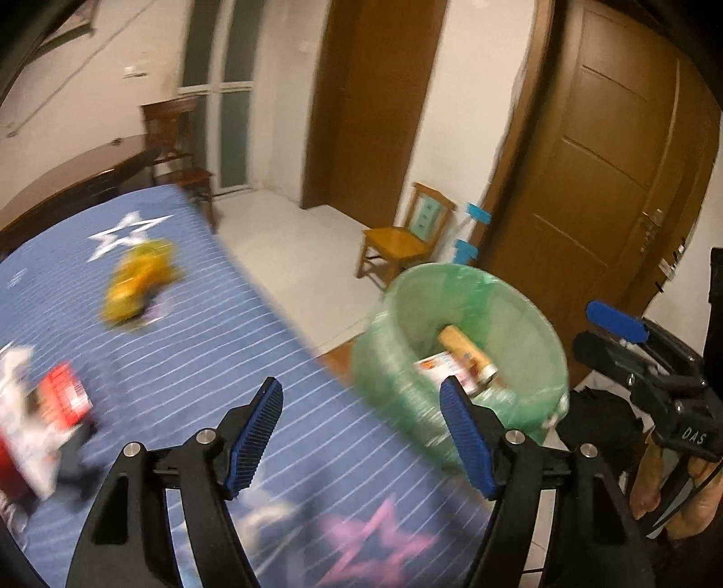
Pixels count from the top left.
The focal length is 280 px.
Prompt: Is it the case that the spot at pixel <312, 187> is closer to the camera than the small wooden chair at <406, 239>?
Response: No.

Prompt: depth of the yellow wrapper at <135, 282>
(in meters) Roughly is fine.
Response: 0.20m.

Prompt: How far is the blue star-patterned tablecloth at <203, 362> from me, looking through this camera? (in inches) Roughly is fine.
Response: 7in.

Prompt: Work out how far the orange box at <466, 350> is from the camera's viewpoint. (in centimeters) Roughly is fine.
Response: 28cm.

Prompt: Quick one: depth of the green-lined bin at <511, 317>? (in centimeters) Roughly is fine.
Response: 30cm.

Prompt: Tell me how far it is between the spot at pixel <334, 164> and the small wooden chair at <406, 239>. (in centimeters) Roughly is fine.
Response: 101cm.

